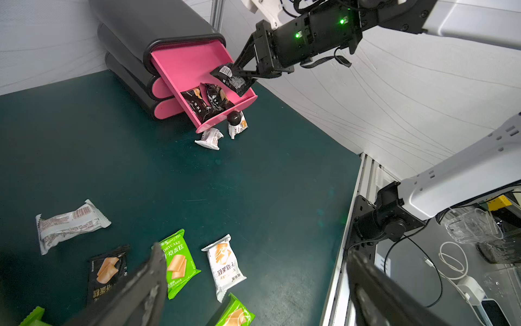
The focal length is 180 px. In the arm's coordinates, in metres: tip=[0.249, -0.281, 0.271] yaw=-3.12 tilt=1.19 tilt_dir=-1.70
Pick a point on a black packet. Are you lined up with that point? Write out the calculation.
Black packet: pixel (239, 84)
Where the gripper would land if it went straight down: (202, 300)
Gap right in the image ≈ -0.006 m (measured parallel to the ground, though from here the point appears right of the landing spot)
Gap up in the image ≈ 0.300 m
Image right, in the arm's axes = (cos(yaw), sin(yaw)) = (cos(-3.12), sin(-3.12)) = (-1.000, -0.022)
Image up, in the arm's axes = (-sin(yaw), cos(yaw)) = (0.022, -1.000)
Move = gap right × image right + gap up × image up = -0.006 × (-1.000, -0.022) + 0.300 × (0.022, -1.000) = (0.013, -0.300) m
New position = tip + move = (0.249, -0.281) + (0.013, -0.300) = (0.262, -0.581) m
Length of the move = √(0.013² + (-0.300)²) = 0.300 m
Lined up (within 0.02 m)? 0.300 ≥ 0.02, so no
